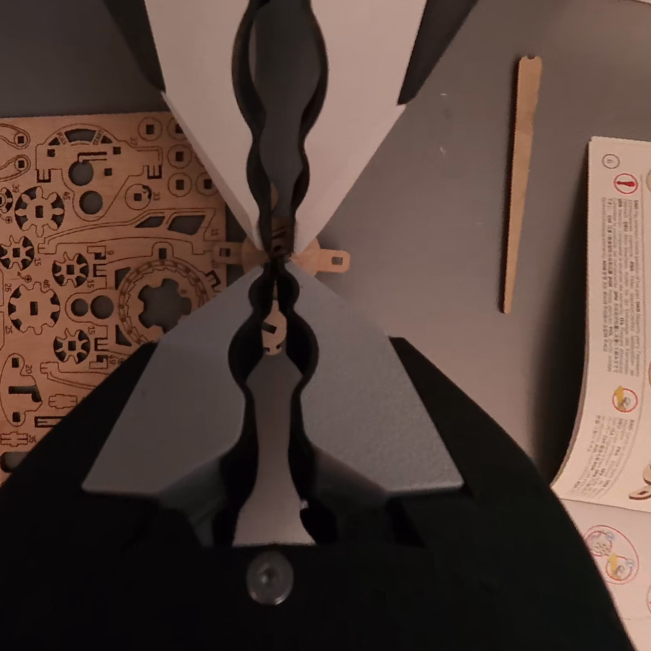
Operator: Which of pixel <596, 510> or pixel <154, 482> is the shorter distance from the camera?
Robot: pixel <154, 482>
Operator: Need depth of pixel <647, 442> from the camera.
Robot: about 0.17 metres
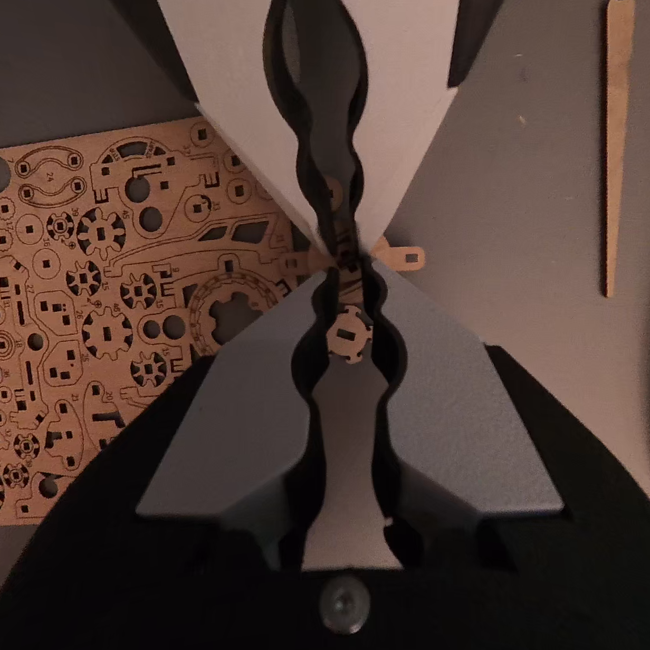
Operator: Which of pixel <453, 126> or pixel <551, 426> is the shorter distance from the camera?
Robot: pixel <551, 426>
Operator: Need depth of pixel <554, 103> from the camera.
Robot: about 0.15 metres
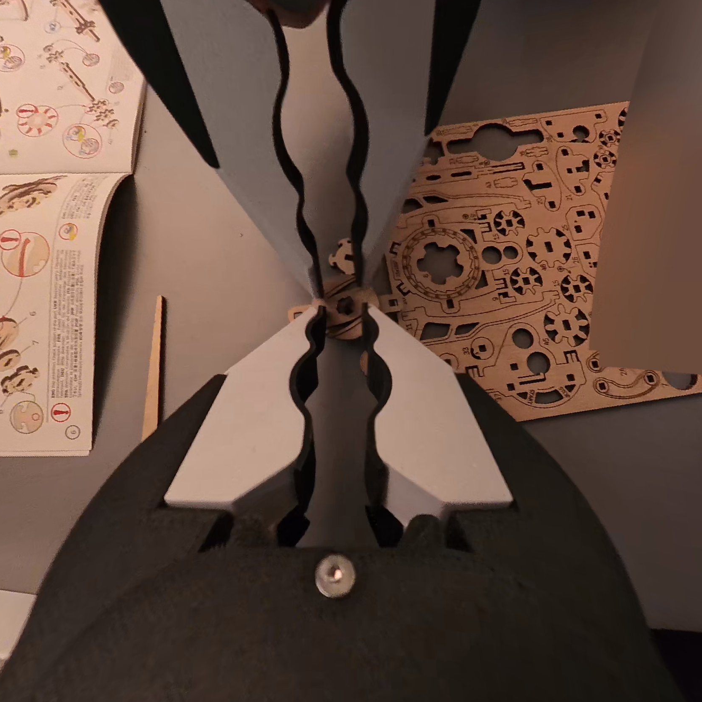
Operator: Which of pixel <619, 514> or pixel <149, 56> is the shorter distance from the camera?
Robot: pixel <149, 56>
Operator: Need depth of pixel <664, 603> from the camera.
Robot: about 0.15 metres
